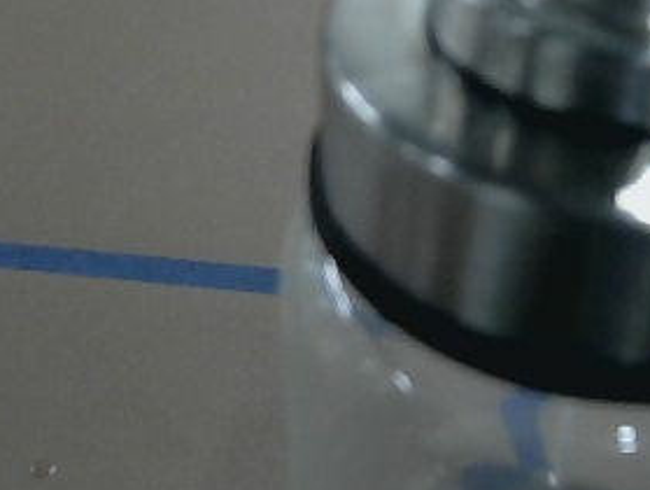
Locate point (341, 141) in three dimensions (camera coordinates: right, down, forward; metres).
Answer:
(0.001, -0.009, 0.091)

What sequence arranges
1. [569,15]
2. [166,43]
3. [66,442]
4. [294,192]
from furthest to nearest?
[166,43]
[294,192]
[66,442]
[569,15]

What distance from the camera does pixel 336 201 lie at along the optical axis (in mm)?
96

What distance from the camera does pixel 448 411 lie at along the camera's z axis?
0.136 meters

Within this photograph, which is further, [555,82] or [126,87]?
[126,87]

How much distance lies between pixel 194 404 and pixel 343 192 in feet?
0.610

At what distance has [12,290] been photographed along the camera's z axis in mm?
302

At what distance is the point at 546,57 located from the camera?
0.269 feet

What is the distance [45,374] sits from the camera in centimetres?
27.9

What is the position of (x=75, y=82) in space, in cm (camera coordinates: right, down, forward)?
(-8.5, -5.5, 37.7)

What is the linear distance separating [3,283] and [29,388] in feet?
0.132

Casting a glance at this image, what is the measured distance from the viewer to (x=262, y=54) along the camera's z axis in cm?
39.2

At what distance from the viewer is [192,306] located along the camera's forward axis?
29.7cm

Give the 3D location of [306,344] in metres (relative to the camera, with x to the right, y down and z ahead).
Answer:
(-0.004, 0.022, 0.244)

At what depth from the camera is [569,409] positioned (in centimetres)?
12.6

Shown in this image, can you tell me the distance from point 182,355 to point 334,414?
0.113 metres

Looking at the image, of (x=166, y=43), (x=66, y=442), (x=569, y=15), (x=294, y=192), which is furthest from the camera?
(x=166, y=43)

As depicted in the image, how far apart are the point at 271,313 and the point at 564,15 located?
0.716ft

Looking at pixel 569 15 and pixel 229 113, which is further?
pixel 229 113

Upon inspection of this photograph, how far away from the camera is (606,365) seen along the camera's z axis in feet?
0.303

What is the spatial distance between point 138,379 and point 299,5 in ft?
0.628

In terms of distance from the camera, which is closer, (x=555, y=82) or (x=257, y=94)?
(x=555, y=82)
